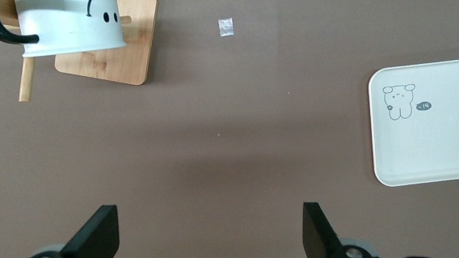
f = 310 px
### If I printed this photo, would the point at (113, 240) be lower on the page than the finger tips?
Yes.

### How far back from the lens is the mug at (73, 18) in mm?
272 mm.

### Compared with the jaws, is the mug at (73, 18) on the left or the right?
Left.

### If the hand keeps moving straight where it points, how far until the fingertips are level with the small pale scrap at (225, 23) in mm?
403 mm.

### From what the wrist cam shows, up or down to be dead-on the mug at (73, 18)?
Up.

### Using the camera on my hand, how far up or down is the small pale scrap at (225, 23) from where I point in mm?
148 mm up.

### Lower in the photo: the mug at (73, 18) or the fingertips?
The fingertips.

